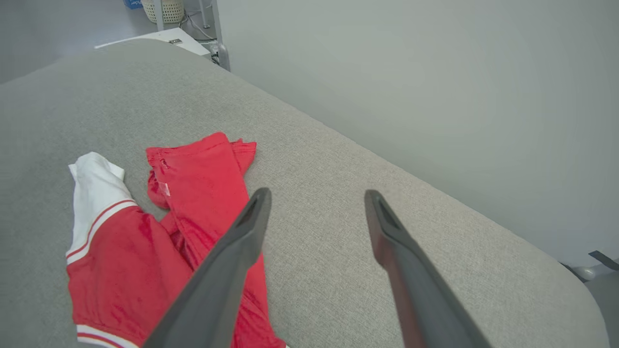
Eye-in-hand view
closest to cam between the garment at (158, 226) and the spot at pixel (254, 122)?
The garment at (158, 226)
Can you tell if the spot at pixel (562, 40) is more than 19 cm away from the camera?
Yep
Find the distance between the spot at pixel (331, 210) and the camera.
Approx. 33.2 cm
Is it the spot at pixel (167, 120) or the spot at pixel (308, 29) that's closer to the camera?
The spot at pixel (167, 120)
How far off is the spot at pixel (317, 177) from whoever took this picture?
Approx. 36.7 cm
Measure the straight-line distance from the spot at pixel (254, 122) to the spot at pixel (562, 40).
Approx. 48.9 cm
